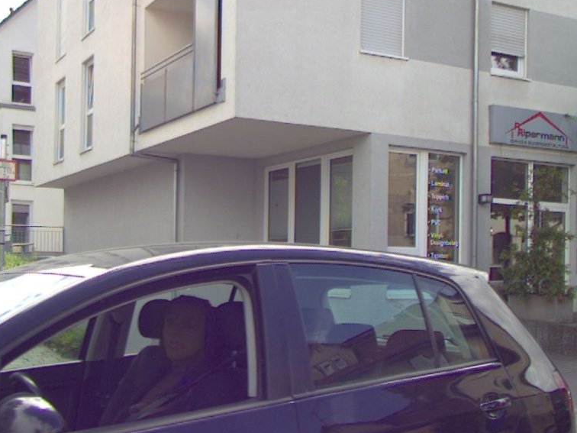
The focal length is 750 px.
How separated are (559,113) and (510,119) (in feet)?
4.74

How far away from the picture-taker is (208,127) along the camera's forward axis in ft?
44.3

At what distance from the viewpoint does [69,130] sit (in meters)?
19.6

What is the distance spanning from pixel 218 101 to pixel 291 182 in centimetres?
381

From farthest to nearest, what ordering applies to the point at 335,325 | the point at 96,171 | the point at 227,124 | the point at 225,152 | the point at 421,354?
1. the point at 96,171
2. the point at 225,152
3. the point at 227,124
4. the point at 421,354
5. the point at 335,325

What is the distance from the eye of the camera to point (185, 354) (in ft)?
12.0

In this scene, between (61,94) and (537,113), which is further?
(61,94)

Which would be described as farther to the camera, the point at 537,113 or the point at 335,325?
the point at 537,113

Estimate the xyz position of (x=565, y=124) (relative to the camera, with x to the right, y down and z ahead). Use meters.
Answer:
(5.53, -1.79, 16.41)

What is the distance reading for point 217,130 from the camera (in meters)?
13.8

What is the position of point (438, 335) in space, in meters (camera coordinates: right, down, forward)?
(0.68, 0.53, 3.60)

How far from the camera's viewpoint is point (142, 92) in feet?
49.3

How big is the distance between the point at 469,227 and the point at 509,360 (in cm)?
1201

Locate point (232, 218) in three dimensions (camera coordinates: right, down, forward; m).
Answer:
(-1.28, 0.03, 16.63)

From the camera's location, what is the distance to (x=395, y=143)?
46.5 feet

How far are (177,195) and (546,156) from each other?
7.61m

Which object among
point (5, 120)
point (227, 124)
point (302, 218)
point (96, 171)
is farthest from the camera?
point (5, 120)

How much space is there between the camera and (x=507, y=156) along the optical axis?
1575 cm

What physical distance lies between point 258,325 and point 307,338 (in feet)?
0.66

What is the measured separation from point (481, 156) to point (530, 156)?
1.45 metres

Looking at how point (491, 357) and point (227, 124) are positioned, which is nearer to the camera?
point (491, 357)

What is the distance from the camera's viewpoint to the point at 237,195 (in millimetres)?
16770

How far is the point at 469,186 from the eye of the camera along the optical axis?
14878 mm
